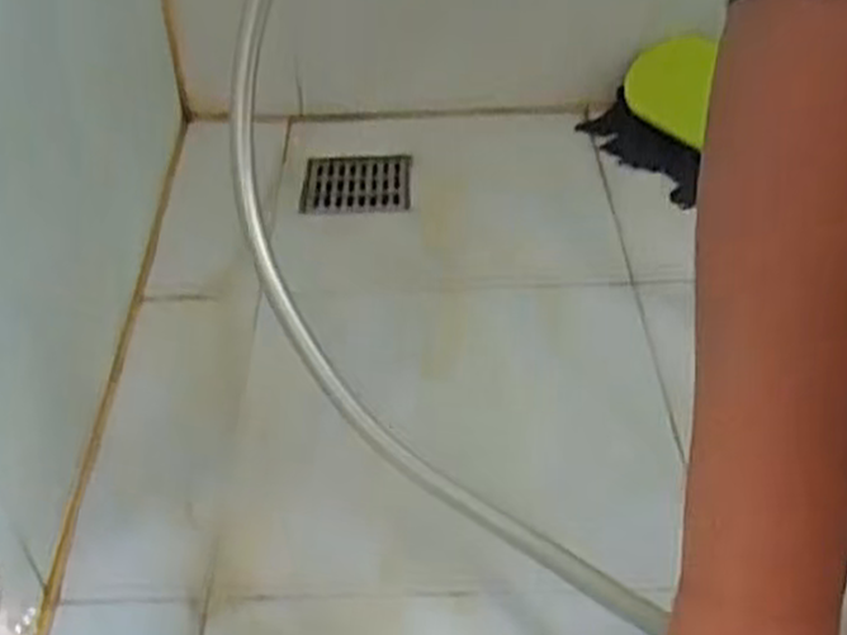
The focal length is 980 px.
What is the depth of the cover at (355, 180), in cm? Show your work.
Edges: (301, 185), (410, 183)
Physical span: about 10.4 cm
Span in pixels = sqrt((410 - 301)^2 + (185 - 183)^2) = 109 px
Distance = focal length * physical span / span in pixels = 980 * 10.4 / 109 = 93.5 cm
